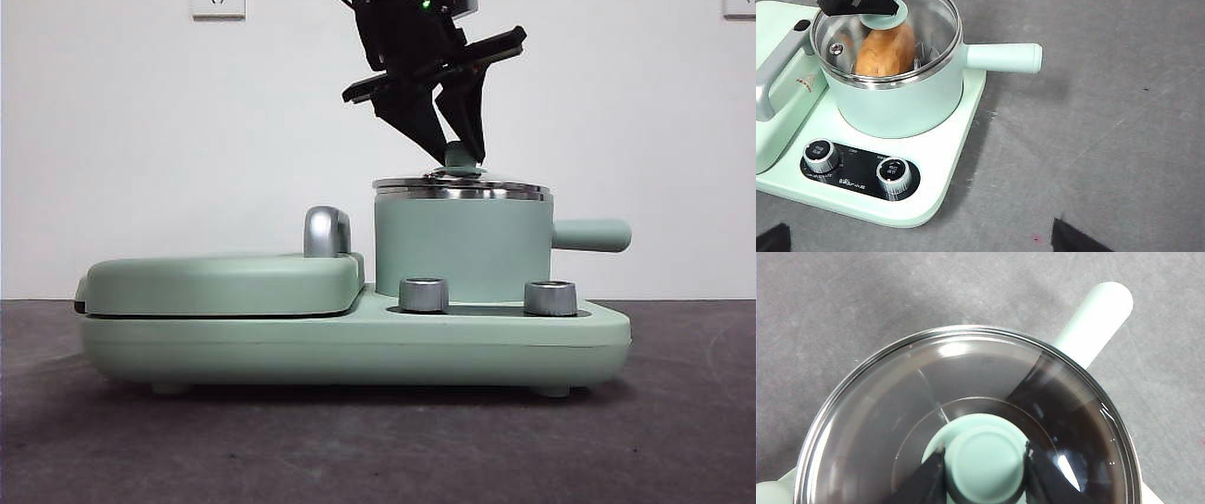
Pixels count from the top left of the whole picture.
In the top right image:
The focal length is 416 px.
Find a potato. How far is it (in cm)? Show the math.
Pixel: (886, 51)
Opposite edges: (857, 54), (914, 47)
Apparent span = √((914 − 857)² + (54 − 47)²) = 57 px
True span ≈ 6.3 cm
Depth = focal length × true span / apparent span = 416 × 6.3 / 57 = 46.0 cm
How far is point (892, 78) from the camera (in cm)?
39.1
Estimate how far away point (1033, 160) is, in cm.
49.0
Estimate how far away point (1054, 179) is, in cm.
47.1
